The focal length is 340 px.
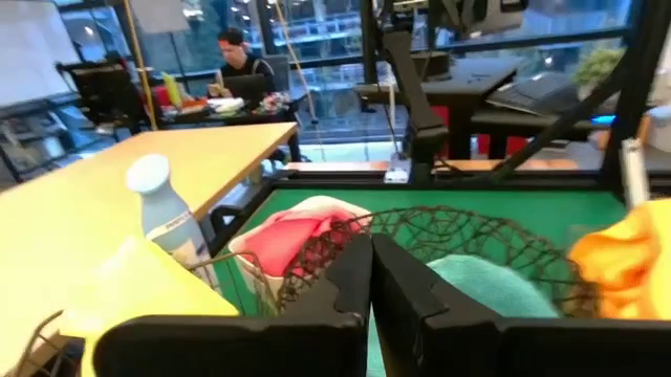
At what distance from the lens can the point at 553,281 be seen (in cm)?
37.4

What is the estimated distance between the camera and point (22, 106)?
313.7 cm

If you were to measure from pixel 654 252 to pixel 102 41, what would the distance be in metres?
4.468

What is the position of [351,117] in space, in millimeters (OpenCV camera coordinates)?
(139, -777, 3564)

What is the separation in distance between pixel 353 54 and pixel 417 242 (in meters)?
3.196

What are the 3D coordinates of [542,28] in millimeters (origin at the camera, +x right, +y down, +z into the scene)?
(1931, -1544, 3175)

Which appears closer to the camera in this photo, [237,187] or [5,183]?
[237,187]

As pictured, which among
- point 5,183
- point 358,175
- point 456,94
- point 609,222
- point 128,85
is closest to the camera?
point 609,222

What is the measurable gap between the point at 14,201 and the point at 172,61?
2991 mm

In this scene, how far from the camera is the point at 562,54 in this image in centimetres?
323.6

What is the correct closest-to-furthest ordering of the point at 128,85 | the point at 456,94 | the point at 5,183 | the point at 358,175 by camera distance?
the point at 358,175
the point at 456,94
the point at 128,85
the point at 5,183

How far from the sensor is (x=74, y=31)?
11.328 feet

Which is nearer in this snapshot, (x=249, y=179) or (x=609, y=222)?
(x=609, y=222)

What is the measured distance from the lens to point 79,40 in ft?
11.406

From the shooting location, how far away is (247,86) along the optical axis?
237.9 cm

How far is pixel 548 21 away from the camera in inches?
123.95

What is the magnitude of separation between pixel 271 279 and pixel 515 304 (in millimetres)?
285

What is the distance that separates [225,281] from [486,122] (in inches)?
34.04

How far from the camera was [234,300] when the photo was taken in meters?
0.513

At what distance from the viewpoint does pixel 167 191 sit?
38.0 centimetres

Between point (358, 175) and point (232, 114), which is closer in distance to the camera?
point (358, 175)

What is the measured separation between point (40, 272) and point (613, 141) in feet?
3.607

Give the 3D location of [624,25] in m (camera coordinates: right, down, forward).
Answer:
(2.626, -1.528, 3.086)
